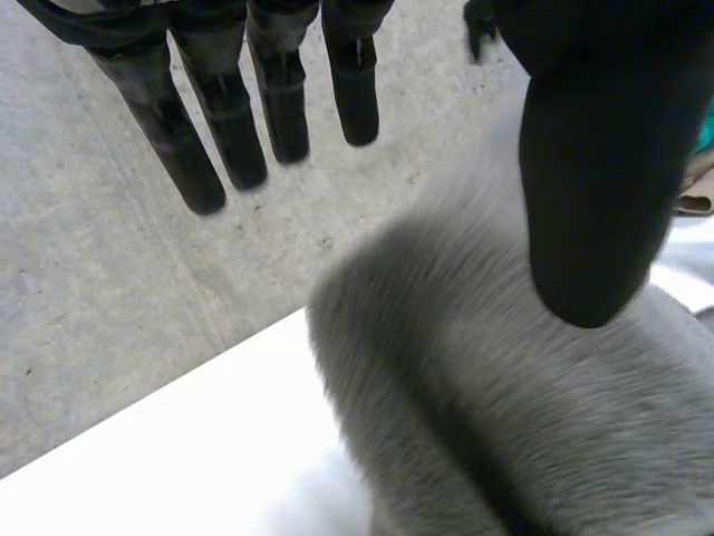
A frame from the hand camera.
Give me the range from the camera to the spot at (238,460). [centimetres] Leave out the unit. 34.6
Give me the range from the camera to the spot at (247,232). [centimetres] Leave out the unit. 64.2
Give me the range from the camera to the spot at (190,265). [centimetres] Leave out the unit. 60.7
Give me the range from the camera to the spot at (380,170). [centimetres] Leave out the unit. 74.5
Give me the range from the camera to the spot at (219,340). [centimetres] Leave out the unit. 63.2
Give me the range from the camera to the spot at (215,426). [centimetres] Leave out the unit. 41.6
